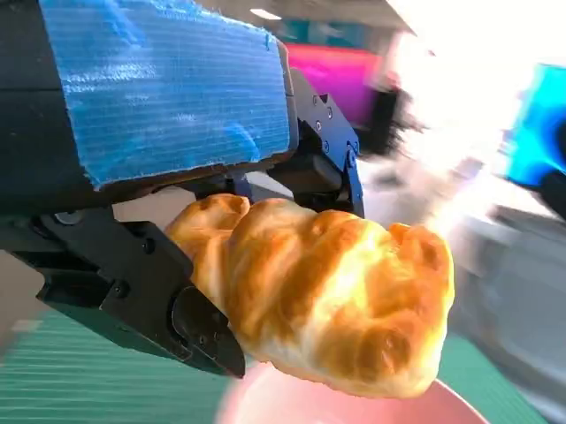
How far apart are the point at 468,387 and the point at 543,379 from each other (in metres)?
0.712

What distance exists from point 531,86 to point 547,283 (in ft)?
1.895

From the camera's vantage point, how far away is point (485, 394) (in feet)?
1.364

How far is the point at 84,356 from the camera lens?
36.9 centimetres

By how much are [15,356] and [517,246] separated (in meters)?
1.033

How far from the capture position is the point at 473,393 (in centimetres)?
41.4

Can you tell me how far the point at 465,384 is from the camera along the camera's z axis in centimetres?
42.7

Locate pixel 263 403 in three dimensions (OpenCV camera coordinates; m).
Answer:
(-0.013, 0.143, 0.260)

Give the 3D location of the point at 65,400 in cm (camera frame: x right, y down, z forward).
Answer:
(-20.0, 17.2, 31.6)

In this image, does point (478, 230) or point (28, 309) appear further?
point (478, 230)

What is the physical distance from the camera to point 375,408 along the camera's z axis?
0.967 feet

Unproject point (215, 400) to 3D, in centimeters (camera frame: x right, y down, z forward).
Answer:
(-6.7, 18.7, 34.5)

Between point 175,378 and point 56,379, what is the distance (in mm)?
113

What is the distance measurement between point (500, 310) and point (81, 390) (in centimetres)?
100.6

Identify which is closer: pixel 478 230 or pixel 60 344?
pixel 60 344

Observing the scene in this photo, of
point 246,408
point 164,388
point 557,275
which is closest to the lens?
point 246,408

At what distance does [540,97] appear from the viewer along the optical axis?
1.001 meters

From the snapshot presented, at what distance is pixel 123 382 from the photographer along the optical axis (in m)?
0.347

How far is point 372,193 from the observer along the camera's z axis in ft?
5.173

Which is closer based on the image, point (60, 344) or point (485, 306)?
point (60, 344)

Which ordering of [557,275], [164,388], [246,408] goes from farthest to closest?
[557,275] > [164,388] > [246,408]

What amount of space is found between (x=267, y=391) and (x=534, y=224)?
912 mm

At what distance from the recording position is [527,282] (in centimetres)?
88.6
